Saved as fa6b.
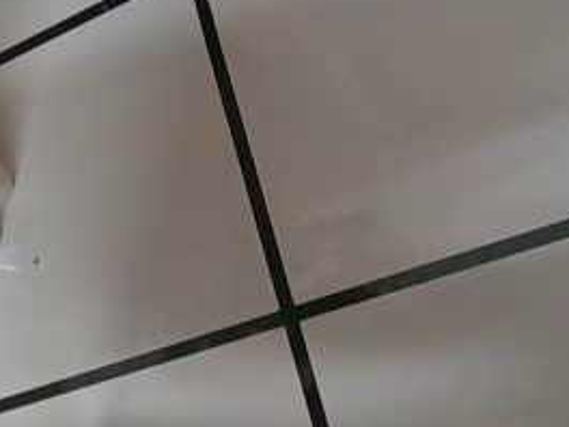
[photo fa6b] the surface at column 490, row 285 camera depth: 197 millimetres
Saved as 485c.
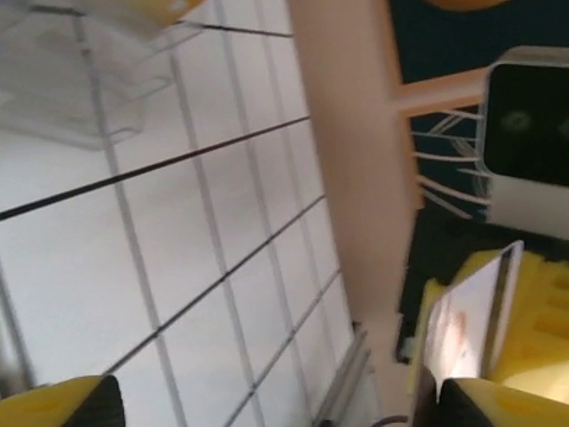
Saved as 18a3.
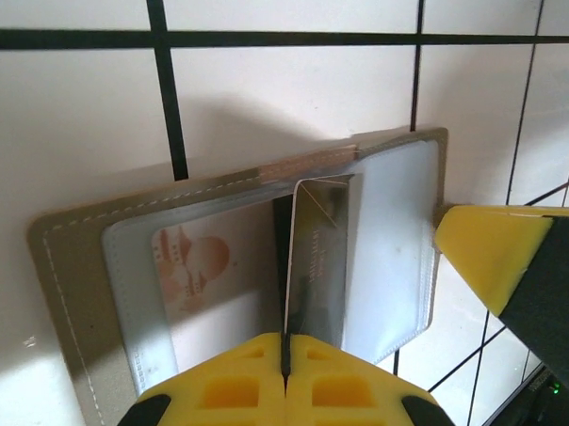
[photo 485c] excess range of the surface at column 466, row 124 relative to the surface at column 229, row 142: 216 millimetres
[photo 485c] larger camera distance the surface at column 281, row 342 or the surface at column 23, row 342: The surface at column 281, row 342
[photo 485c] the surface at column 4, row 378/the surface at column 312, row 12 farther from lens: The surface at column 312, row 12
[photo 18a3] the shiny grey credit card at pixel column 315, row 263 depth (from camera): 125 millimetres
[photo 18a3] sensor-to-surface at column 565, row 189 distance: 285 millimetres
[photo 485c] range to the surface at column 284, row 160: 596 millimetres
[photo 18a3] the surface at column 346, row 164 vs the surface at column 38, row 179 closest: The surface at column 38, row 179
